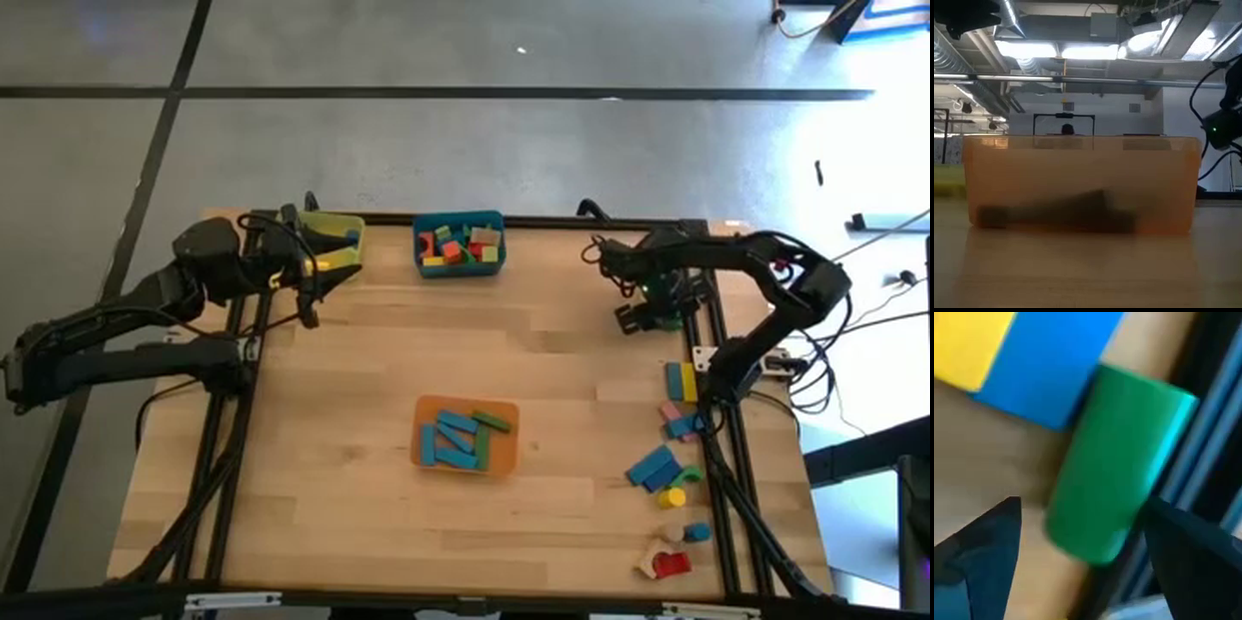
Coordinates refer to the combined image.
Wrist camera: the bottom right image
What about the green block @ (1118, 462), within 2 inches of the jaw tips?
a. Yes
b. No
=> a
